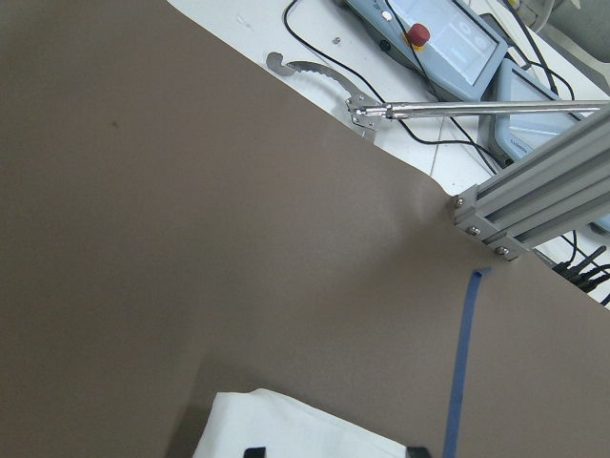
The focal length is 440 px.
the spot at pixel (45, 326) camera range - 0.20 meters
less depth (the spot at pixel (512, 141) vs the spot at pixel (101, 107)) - The spot at pixel (101, 107)
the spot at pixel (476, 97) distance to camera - 0.62 meters
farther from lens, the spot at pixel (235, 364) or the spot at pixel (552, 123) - The spot at pixel (552, 123)
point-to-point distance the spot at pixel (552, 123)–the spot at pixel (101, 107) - 0.68 meters
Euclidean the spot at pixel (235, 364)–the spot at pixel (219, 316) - 0.03 meters
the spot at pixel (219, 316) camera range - 0.24 meters
